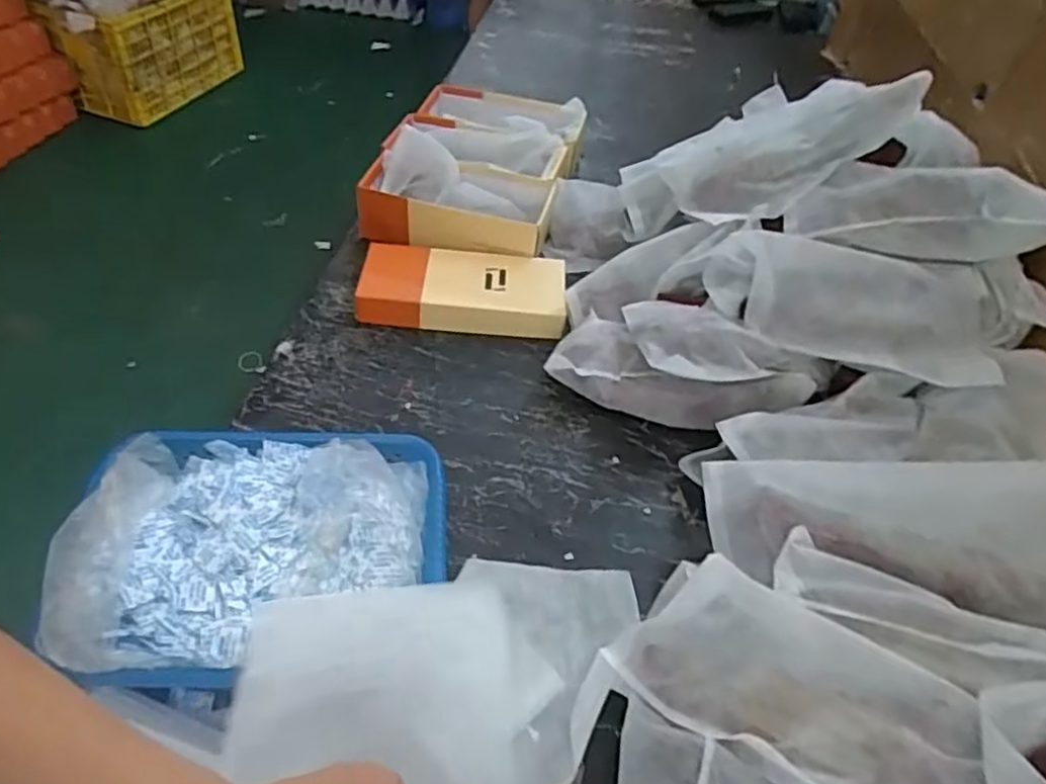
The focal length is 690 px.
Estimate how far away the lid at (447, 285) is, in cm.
94.8
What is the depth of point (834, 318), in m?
0.755
